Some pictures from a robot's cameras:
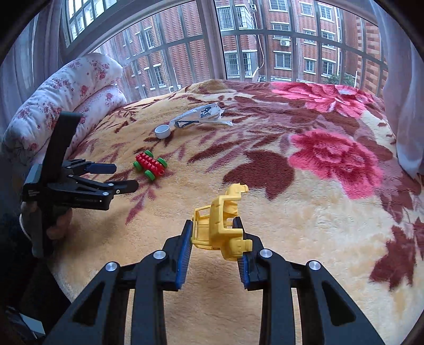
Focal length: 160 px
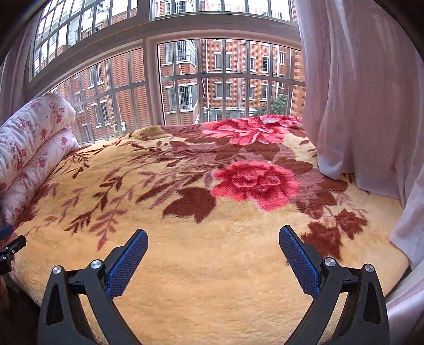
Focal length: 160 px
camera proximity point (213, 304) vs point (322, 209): point (213, 304)
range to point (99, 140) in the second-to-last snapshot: 0.37 m
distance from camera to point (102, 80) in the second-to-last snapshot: 0.44 m
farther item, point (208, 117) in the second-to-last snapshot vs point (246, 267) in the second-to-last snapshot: point (208, 117) in the second-to-last snapshot
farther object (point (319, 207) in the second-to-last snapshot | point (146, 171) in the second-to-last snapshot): point (146, 171) in the second-to-last snapshot
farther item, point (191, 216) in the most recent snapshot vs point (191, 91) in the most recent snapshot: point (191, 91) in the most recent snapshot
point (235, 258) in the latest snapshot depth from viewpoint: 0.21 m
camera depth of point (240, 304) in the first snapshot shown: 0.11 m
